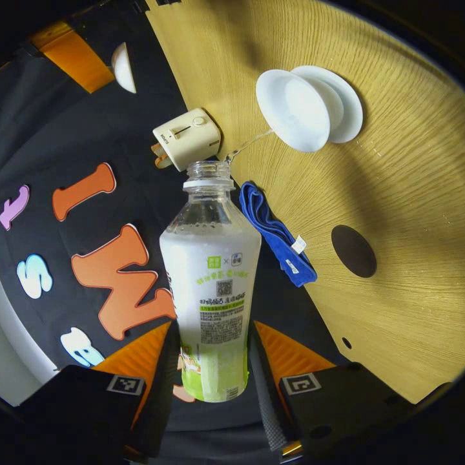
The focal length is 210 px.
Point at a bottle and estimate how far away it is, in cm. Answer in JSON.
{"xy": [209, 239], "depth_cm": 9.0}
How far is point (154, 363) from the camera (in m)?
0.084
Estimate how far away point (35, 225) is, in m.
0.582
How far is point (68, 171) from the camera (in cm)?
57.6
